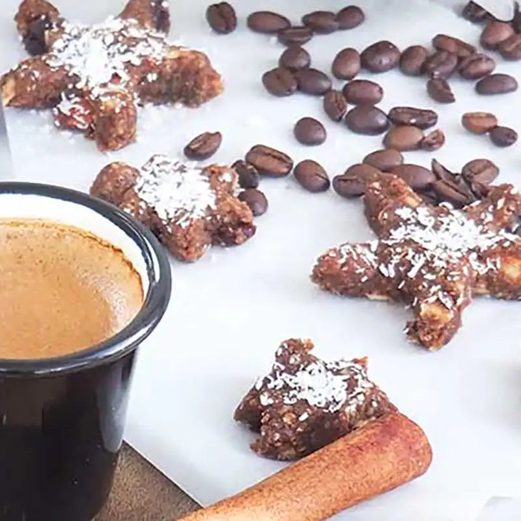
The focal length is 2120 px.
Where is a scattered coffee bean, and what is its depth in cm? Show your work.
Location: (269, 161)
Endpoints: (247, 153), (291, 168)
Apparent size = √((291 - 247)² + (168 - 153)²) = 46 px
Actual size ≈ 1.1 cm
Depth = focal length · actual size / apparent size = 2120 · 1.1 / 46 = 50.7 cm
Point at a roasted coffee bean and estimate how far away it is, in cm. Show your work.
Location: (413, 116)
Endpoints: (388, 114), (436, 120)
Apparent size = √((436 - 388)² + (120 - 114)²) = 48 px
Actual size ≈ 1.2 cm
Depth = focal length · actual size / apparent size = 2120 · 1.2 / 48 = 53.0 cm
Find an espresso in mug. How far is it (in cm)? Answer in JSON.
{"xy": [19, 289], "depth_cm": 40.1}
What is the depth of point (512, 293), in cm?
46.4
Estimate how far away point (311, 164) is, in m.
0.492
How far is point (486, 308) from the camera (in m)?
0.464
